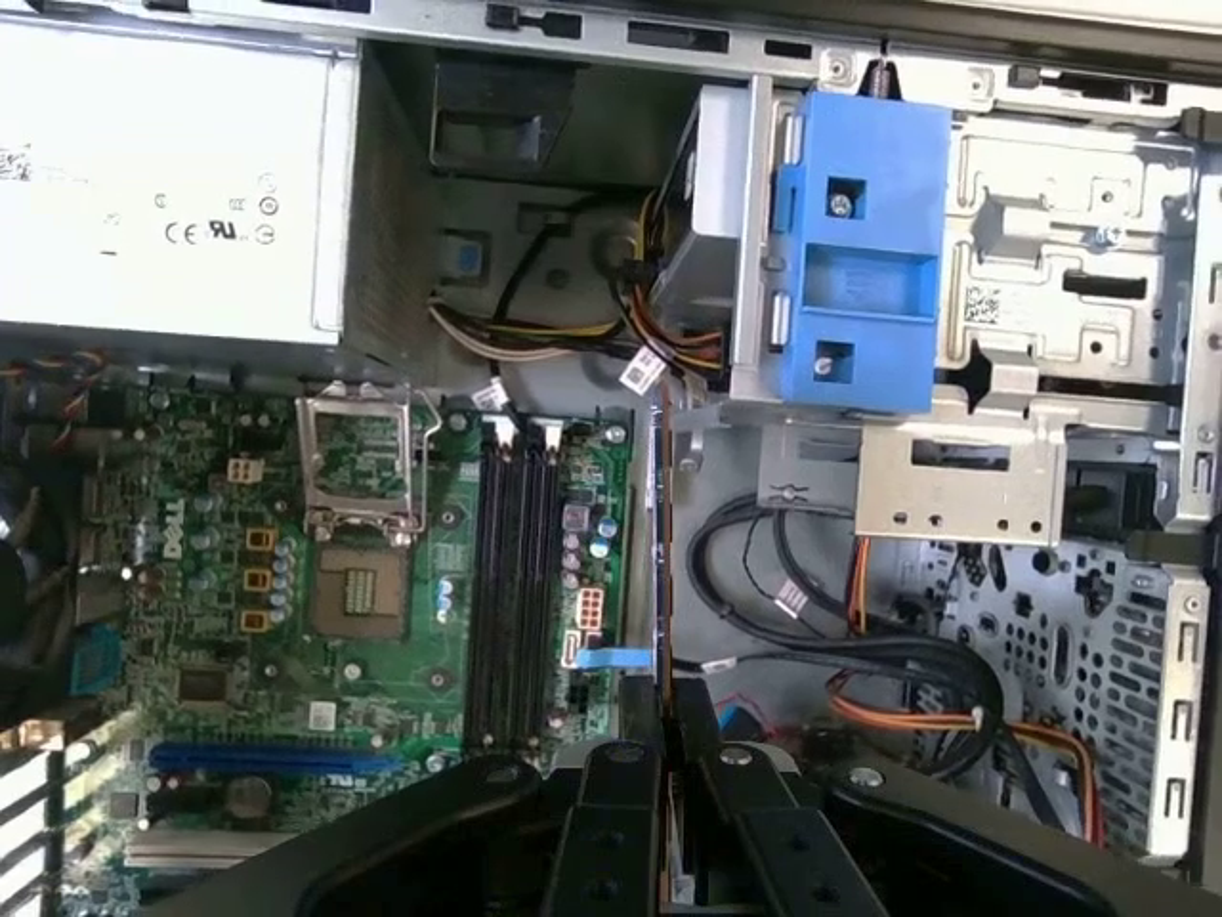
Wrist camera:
the blue drive caddy depth: 20 cm
longest side of the blue drive caddy: 8 cm
the blue drive caddy grasp width: 4 cm
